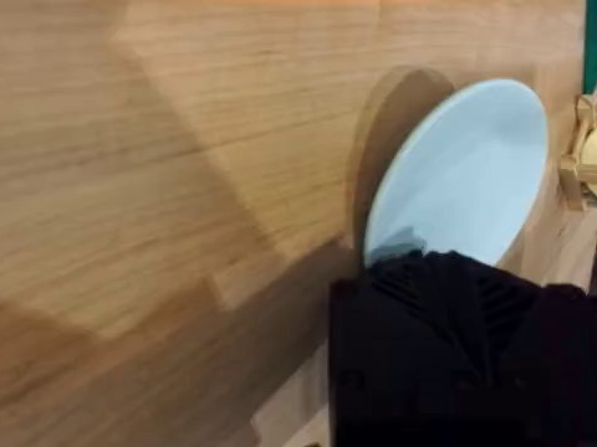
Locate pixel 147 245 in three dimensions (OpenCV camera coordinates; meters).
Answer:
(-0.036, 0.005, 0.111)

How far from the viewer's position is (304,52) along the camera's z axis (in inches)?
5.50

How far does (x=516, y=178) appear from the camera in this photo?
0.204 metres

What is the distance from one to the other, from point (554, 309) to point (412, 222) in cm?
6.2

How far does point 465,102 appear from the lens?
173 mm

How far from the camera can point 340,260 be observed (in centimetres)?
17.0

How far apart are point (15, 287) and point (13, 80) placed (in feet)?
0.129

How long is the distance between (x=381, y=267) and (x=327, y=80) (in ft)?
0.242

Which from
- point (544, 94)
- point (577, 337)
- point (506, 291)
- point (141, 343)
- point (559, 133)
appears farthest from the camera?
point (559, 133)

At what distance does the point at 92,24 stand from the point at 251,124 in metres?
0.047

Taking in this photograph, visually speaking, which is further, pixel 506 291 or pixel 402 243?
pixel 402 243

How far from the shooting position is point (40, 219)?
9.2 centimetres

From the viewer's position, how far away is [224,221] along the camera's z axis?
128mm

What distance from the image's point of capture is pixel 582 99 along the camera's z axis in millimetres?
449

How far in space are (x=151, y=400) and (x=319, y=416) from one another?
0.088m

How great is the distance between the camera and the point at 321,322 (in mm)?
174

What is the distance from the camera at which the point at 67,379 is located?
10.2 cm

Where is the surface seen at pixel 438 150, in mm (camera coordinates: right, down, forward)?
(56, -29, 180)

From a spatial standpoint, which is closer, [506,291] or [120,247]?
[120,247]

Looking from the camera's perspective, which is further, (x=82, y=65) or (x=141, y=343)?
(x=141, y=343)

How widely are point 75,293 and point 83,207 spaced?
0.019 meters

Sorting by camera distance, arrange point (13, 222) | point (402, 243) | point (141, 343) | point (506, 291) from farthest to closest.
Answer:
point (402, 243) → point (506, 291) → point (141, 343) → point (13, 222)

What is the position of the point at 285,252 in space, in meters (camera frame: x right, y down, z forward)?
(-0.004, 0.010, 0.150)
